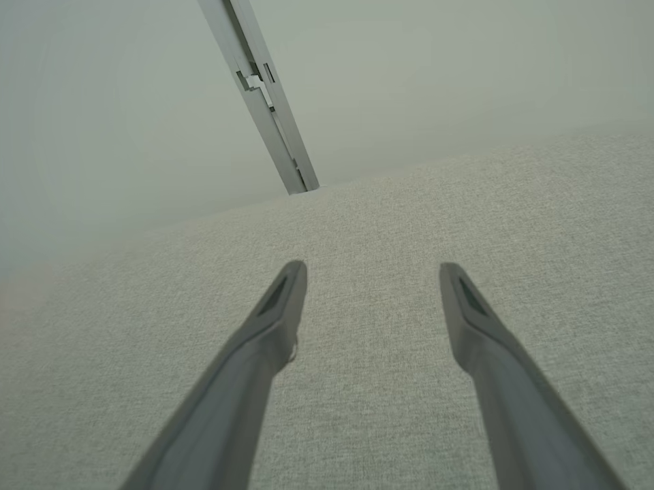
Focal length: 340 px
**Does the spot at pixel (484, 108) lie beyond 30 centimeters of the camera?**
Yes

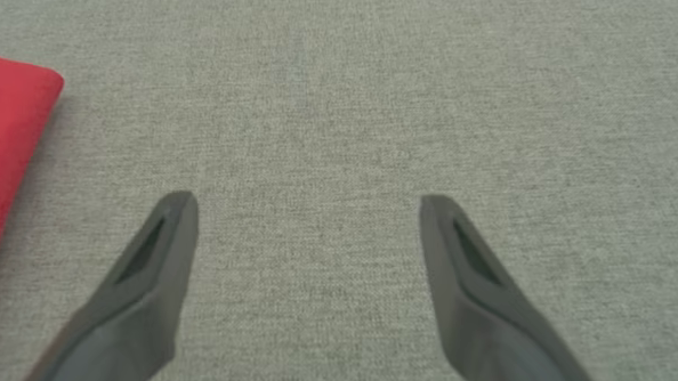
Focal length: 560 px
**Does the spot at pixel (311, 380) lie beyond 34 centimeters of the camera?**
No

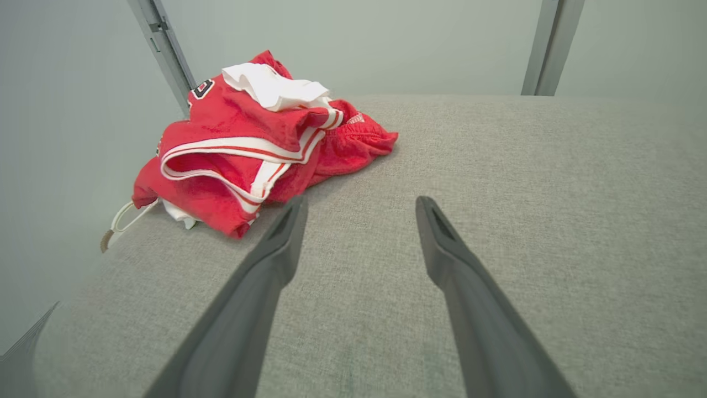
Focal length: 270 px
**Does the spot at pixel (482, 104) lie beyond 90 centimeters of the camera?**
No

